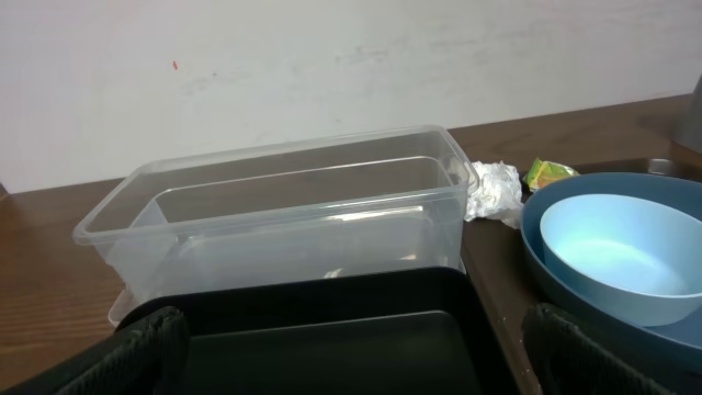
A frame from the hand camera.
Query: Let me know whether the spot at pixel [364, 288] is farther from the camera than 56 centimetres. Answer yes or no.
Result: No.
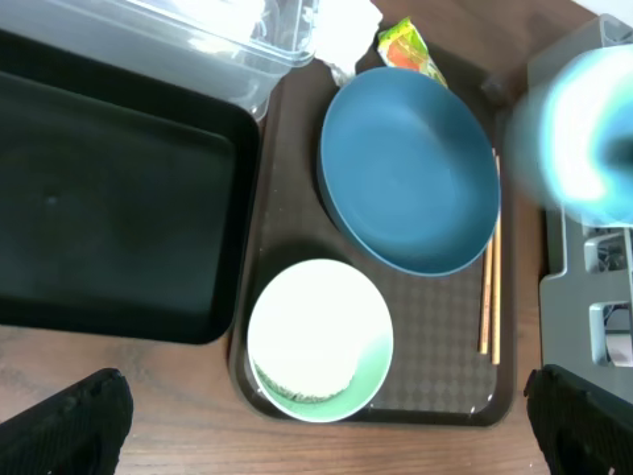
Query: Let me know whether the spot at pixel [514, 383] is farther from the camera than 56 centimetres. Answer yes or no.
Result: No.
